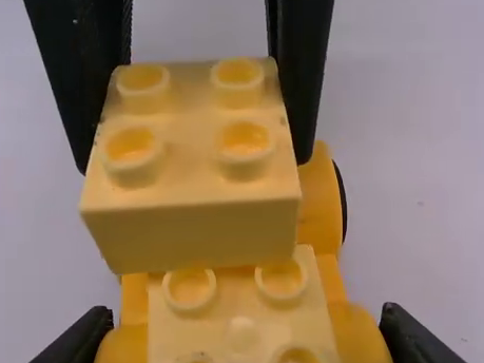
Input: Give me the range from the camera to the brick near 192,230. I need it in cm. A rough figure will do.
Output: 7
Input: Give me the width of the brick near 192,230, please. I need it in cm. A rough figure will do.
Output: 3
